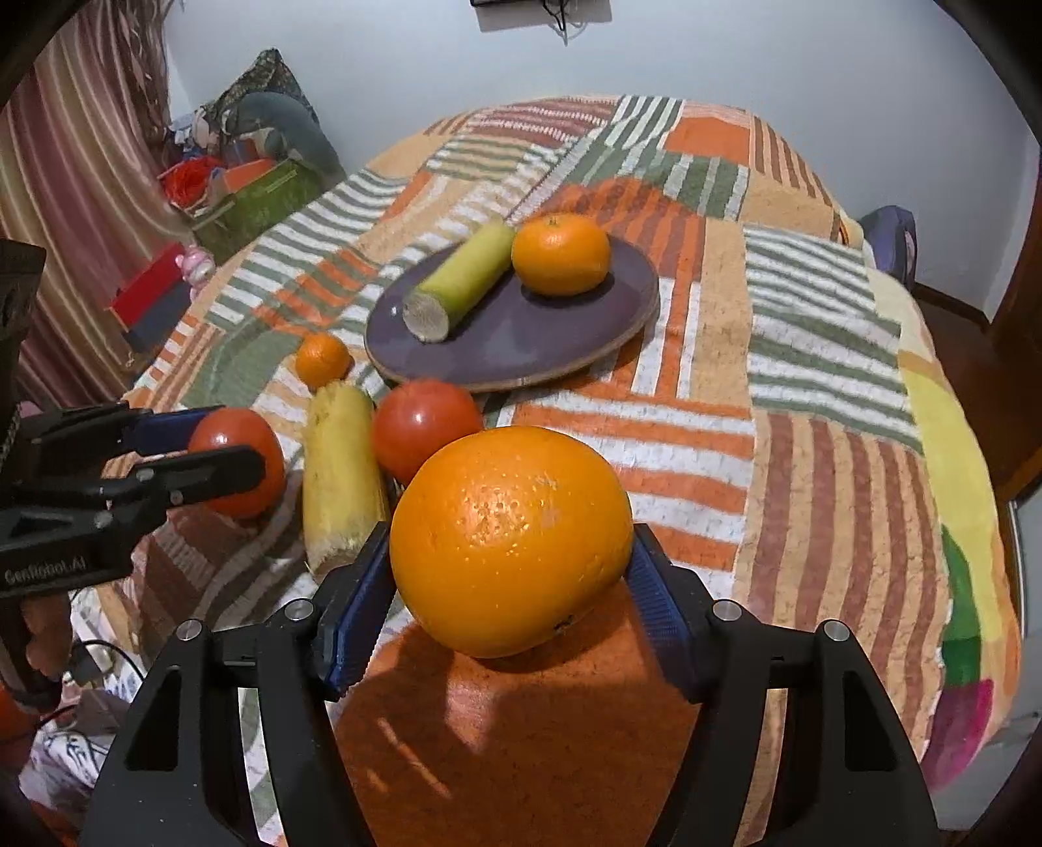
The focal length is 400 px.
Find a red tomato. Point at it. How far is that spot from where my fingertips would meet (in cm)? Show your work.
Where the fingertips would meet: at (512, 543), depth ≈ 12.9 cm
Red tomato: at (421, 416), depth ≈ 16.0 cm
Ahead = object depth - fingertip depth = 16.0 - 12.9 = 3.1 cm
Right of the fingertips ≈ -3.6 cm
Down from the fingertips ≈ -4.3 cm
Straight-line distance = √(ahead² + right² + down²) = √(3.1² + (-3.6)² + (-4.3)²) = 6.4 cm
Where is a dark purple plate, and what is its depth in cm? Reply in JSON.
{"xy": [519, 339], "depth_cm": 23.3}
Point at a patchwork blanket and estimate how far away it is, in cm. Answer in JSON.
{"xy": [783, 425], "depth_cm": 15.9}
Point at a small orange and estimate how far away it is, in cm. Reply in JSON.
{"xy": [559, 254], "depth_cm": 22.3}
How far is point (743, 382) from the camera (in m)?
0.194
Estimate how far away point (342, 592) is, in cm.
8.0
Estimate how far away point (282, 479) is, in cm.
14.8
